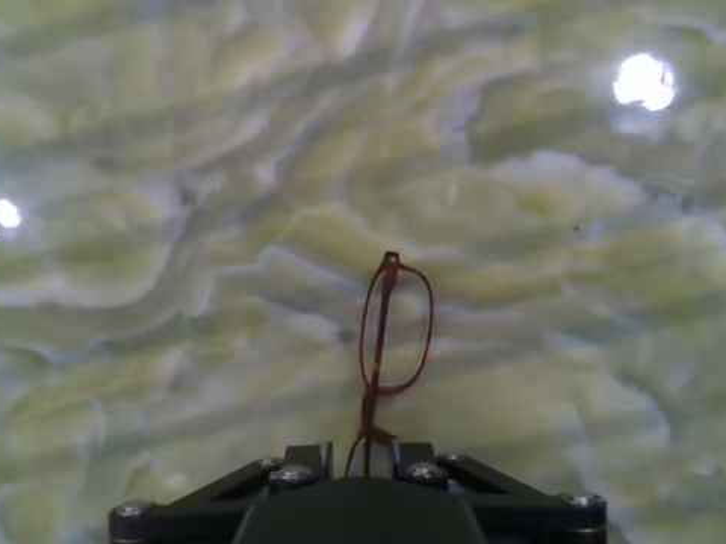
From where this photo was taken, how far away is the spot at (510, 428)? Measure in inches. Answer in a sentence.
The spot at (510, 428) appears at a camera distance of 10.7 inches.
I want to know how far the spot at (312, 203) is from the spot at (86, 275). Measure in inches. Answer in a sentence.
Measured point to point, the spot at (312, 203) and the spot at (86, 275) are 3.7 inches apart.
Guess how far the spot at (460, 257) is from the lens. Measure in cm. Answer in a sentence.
The spot at (460, 257) lies at roughly 26.0 centimeters from the camera.
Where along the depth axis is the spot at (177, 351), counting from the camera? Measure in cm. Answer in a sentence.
Measured from the camera, the spot at (177, 351) is 27.3 centimeters away.
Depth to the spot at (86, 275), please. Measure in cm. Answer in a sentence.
Measured from the camera, the spot at (86, 275) is 26.9 centimeters away.
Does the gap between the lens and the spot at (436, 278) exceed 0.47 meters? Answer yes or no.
no
